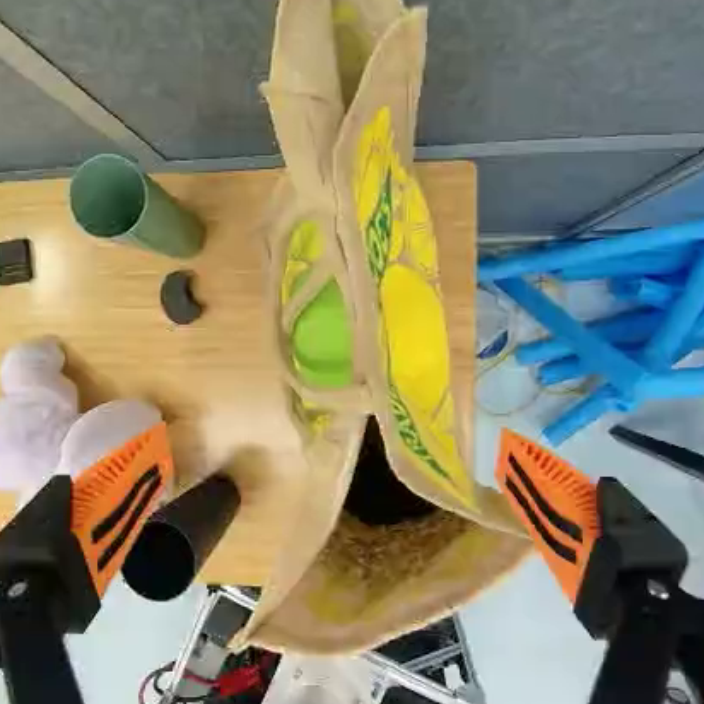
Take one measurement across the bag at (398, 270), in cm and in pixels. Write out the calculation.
Actual size ≈ 40.0 cm
Edge pixels: (380, 642), (411, 9)
Size in pixels = √((411 - 380)² + (642 - 9)²) = 634 px
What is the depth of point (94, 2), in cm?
33.5
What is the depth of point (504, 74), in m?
0.433
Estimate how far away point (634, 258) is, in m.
1.066
